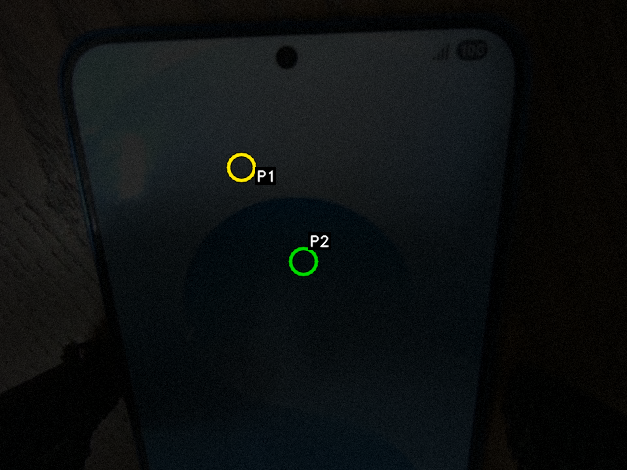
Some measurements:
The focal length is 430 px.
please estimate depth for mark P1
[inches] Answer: about 2.8 inches
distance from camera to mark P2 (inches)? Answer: about 3.1 inches
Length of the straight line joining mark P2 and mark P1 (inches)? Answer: about 0.8 inches
